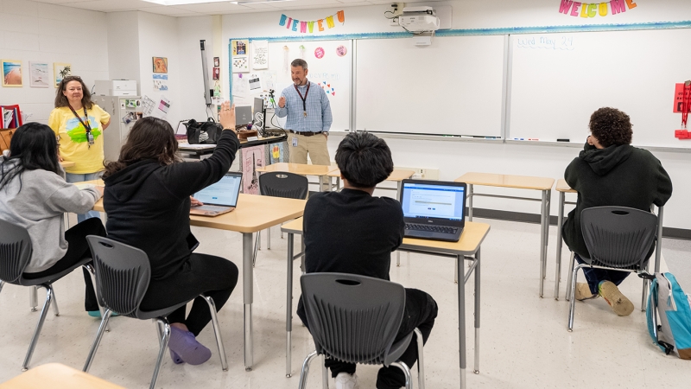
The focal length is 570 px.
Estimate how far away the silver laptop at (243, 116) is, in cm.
652.3
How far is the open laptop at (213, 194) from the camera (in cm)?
306.8
